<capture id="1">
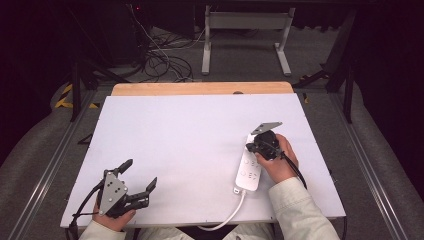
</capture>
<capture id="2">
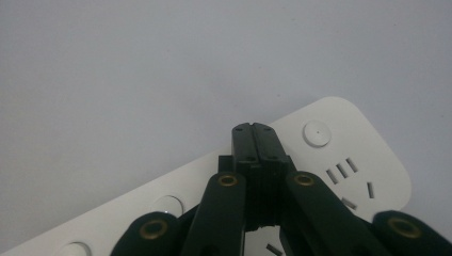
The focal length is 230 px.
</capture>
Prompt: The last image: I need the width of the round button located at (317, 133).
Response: About 1.5 cm across.

